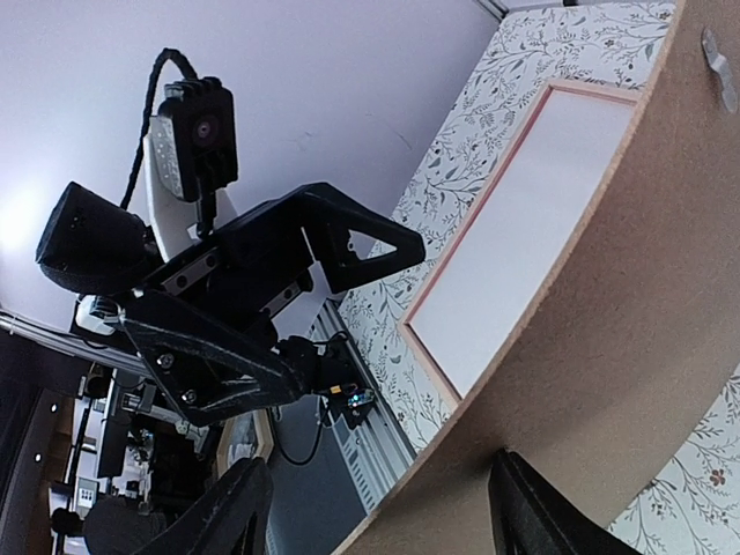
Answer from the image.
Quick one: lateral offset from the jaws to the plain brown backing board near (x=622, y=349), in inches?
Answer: 2.6 in right.
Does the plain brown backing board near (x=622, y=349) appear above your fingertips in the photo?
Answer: Yes.
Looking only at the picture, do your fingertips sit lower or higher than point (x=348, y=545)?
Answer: Higher.
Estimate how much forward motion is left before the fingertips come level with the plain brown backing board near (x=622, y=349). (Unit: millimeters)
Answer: Approximately 11 mm.
